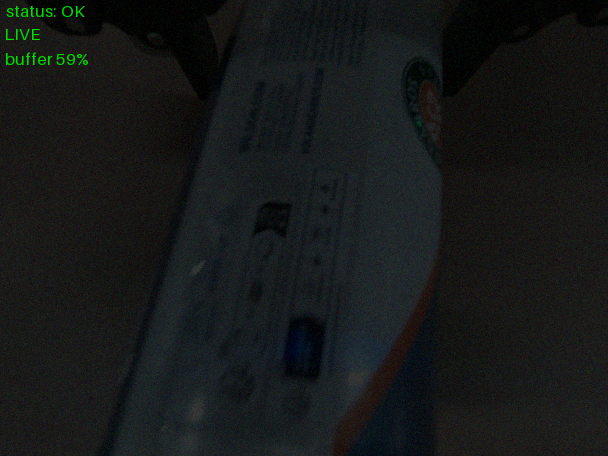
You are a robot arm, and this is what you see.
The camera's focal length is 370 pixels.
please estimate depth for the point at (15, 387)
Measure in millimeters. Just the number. 109
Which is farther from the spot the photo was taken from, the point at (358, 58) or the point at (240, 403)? point at (358, 58)
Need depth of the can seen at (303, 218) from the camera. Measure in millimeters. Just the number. 80
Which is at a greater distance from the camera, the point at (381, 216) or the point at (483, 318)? point at (483, 318)
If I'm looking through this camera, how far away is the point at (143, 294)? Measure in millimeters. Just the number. 123
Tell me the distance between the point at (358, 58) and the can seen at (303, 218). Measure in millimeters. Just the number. 48
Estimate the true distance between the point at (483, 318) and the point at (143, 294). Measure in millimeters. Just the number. 119
